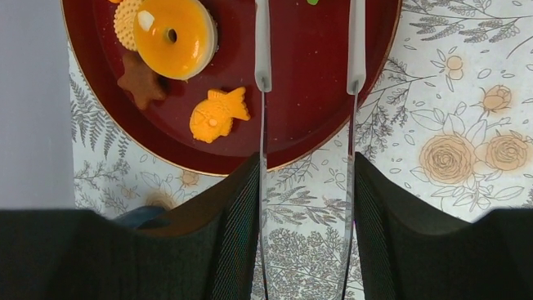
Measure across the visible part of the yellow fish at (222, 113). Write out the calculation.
Actual size ≈ 5.0 cm
Endpoints: (190, 120), (247, 109)
Size in the image = √((247 − 190)² + (120 − 109)²) = 58 px
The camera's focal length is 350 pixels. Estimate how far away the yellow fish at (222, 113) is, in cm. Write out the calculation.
Distance = focal length × actual size / size in the image = 350 × 5.0 / 58 = 30.2 cm
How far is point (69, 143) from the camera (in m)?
0.414
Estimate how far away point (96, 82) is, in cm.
32.3
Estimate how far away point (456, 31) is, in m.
0.247
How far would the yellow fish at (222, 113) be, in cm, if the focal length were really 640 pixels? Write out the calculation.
Distance = focal length × actual size / size in the image = 640 × 5.0 / 58 = 55.2 cm
